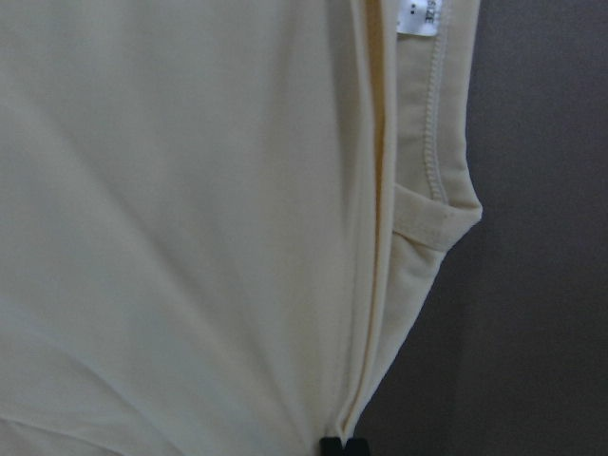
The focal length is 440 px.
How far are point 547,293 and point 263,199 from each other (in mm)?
119

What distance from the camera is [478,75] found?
0.180 m

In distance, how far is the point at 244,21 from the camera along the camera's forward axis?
0.183 m

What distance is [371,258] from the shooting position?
173 millimetres

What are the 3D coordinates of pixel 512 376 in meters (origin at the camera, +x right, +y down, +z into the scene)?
(0.081, 0.058, 0.171)

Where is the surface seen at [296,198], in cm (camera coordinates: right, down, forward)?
(-0.3, -1.2, 18.2)

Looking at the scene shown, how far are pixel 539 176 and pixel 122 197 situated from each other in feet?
0.561

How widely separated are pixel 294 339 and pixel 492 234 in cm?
8.9

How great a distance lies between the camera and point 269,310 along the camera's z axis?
17.6cm

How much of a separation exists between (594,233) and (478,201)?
4.7cm

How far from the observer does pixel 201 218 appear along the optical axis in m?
0.183

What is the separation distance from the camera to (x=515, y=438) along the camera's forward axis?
169mm

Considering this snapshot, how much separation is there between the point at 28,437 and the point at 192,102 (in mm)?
156

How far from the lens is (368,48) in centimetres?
18.2

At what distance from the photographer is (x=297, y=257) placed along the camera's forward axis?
7.02 inches

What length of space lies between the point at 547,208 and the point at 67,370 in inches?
8.08

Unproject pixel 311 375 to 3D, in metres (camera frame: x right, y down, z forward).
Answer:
(0.002, 0.058, 0.171)

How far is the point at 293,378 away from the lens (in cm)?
17.1
